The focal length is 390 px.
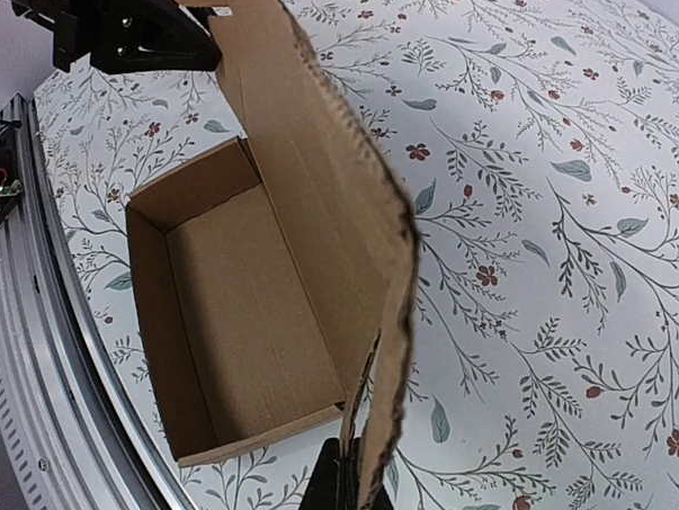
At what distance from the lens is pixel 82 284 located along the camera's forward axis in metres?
0.28

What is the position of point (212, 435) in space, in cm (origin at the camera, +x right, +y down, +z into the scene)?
(-7.9, 11.2, 21.2)

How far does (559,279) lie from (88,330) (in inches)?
14.12

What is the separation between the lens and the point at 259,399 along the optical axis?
21.9 centimetres

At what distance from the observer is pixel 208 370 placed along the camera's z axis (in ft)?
0.76

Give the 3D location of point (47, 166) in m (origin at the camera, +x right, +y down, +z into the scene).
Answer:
(-0.348, -0.106, 0.359)

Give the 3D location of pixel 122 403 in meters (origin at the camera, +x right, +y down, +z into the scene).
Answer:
(-0.163, 0.111, 0.241)

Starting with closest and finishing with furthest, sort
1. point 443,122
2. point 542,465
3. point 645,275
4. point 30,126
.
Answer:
point 542,465
point 645,275
point 443,122
point 30,126

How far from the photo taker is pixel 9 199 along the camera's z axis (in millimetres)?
339

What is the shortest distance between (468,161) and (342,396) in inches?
7.21

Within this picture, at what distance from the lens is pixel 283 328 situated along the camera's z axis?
9.19 inches

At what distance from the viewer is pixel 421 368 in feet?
0.71

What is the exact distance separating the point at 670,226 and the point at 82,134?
58.3 centimetres

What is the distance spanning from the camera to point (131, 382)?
241mm

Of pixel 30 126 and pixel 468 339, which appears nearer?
pixel 468 339

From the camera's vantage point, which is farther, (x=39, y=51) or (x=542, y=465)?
(x=39, y=51)

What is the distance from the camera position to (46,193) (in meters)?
0.35

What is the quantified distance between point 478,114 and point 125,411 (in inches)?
13.96

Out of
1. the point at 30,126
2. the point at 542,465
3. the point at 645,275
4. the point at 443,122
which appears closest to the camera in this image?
the point at 542,465

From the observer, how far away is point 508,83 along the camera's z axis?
28.7 cm

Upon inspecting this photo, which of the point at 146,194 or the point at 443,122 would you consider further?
the point at 443,122

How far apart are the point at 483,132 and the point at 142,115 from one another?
33.3 cm

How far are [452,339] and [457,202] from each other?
93 mm
